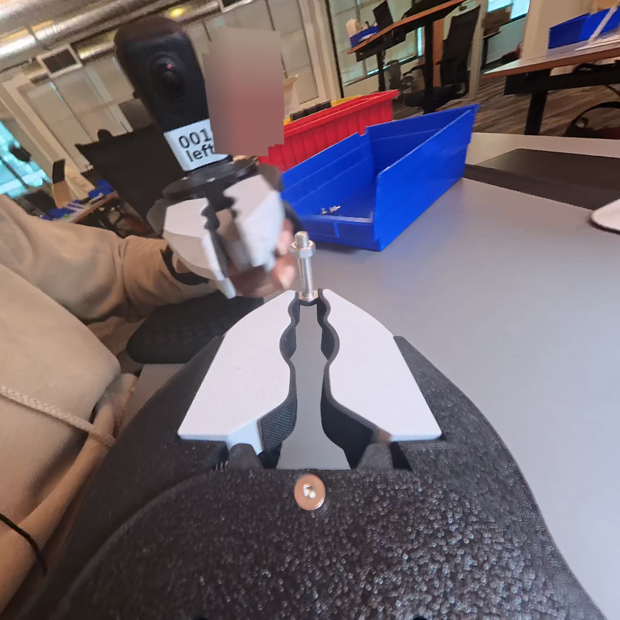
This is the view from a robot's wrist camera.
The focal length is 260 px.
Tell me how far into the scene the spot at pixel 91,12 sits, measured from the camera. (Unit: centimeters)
It's 366.8 centimeters away.
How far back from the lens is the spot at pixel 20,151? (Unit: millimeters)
The camera is 4429 millimeters from the spot at pixel 20,151.
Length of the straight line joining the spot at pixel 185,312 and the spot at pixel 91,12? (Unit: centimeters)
About 608.7 centimeters apart.
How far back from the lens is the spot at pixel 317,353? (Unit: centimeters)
The camera is 25.6 centimeters from the spot at pixel 317,353.
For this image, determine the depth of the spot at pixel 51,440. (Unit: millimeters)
197 millimeters or so.
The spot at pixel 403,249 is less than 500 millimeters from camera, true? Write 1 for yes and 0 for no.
1
